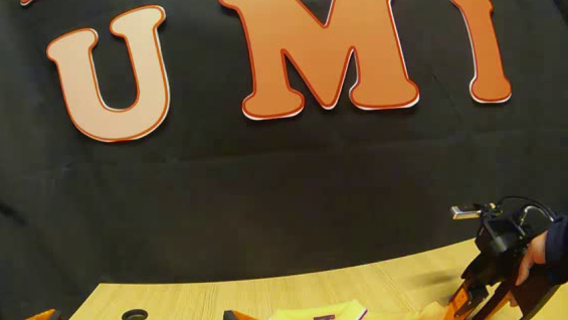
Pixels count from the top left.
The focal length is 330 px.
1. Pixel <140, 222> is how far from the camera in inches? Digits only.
28.2
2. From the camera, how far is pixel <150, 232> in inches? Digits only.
28.5
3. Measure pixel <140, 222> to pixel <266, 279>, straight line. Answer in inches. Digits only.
14.3
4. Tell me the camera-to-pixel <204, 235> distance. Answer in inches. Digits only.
29.2
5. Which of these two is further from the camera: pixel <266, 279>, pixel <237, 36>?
pixel <266, 279>
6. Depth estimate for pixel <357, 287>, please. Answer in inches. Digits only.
27.8
